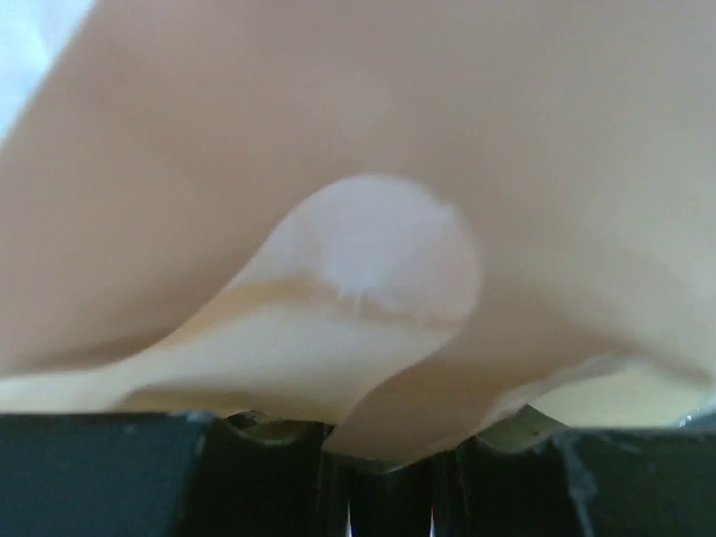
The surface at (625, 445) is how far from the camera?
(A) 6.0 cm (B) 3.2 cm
(B) 3.2 cm
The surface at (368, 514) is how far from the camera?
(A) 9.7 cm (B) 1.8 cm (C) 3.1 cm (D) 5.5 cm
(A) 9.7 cm
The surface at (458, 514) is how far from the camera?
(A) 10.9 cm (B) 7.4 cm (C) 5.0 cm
(B) 7.4 cm
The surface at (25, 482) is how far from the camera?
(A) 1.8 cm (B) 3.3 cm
(B) 3.3 cm
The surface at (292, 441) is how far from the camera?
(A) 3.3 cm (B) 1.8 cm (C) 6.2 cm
(C) 6.2 cm
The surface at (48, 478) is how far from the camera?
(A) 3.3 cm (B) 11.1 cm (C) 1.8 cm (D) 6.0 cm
(A) 3.3 cm
